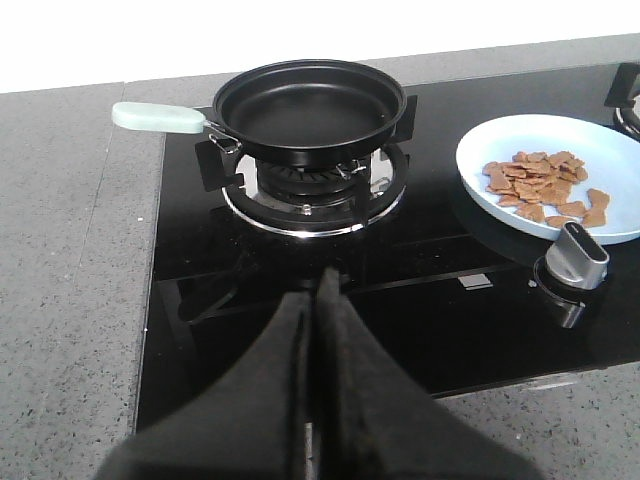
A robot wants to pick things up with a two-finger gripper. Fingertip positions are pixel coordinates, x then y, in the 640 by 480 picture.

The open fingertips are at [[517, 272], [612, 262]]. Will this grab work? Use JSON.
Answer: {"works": true}

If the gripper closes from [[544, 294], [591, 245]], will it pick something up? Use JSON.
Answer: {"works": true}

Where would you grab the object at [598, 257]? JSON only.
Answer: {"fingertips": [[516, 266], [620, 271]]}

